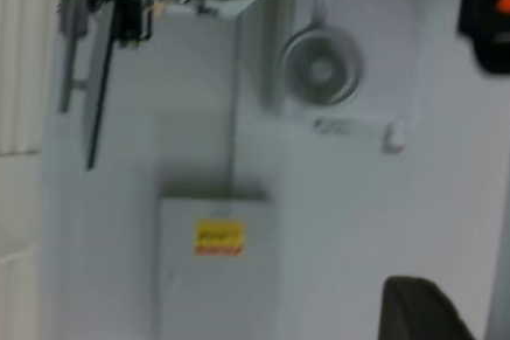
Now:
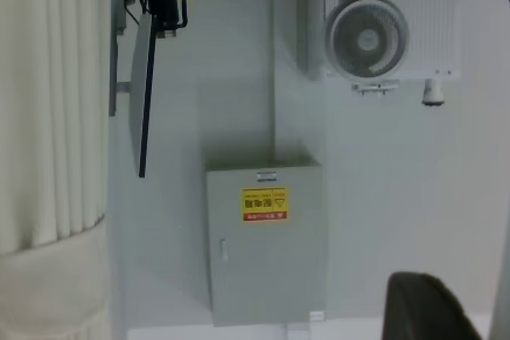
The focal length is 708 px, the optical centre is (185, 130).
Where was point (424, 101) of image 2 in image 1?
[384, 145]
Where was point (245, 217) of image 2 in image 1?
[198, 249]
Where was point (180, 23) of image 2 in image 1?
[143, 36]
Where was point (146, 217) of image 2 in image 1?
[95, 245]
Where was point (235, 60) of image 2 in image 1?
[198, 88]
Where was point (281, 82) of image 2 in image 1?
[243, 114]
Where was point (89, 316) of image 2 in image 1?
[9, 249]
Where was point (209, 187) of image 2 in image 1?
[163, 215]
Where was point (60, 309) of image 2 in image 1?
out of view
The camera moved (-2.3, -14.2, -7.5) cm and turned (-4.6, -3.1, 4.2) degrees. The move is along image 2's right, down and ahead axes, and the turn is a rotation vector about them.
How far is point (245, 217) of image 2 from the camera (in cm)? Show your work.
Match in image 1: (198, 249)
Lens distortion: small
Without the rotation = (198, 249) rotated by (4.6, 3.1, -4.2) degrees = (243, 189)
Parallax in y = 189 − 217 = -28 px
Pixels from centre = 189 − 130 = 59 px
Depth = (focal length × move down − pixels from centre × move ahead) / parallax = (708 × (-14.2) − 59 × (-7.5)) / (-28) = (-10053.6 − (-442.5)) / (-28) = -9611.1 / (-28) = 343.3 cm
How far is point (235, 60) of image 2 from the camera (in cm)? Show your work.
Match in image 1: (198, 88)
Lens distortion: small
Without the rotation = (198, 88) rotated by (4.6, 3.1, -4.2) degrees = (231, 28)
Parallax in y = 28 − 60 = -32 px
Pixels from centre = 28 − 130 = -102 px
Depth = (focal length × move down − pixels from centre × move ahead) / parallax = (708 × (-14.2) − (-102) × (-7.5)) / (-32) = (-10053.6 − 765) / (-32) = -10818.6 / (-32) = 338.1 cm
